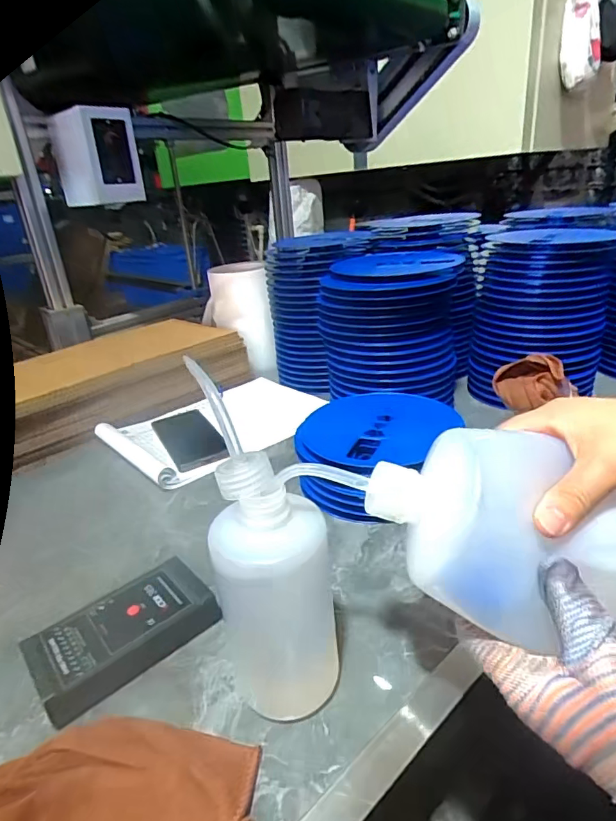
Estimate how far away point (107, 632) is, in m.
0.365
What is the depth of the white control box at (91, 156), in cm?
90.0
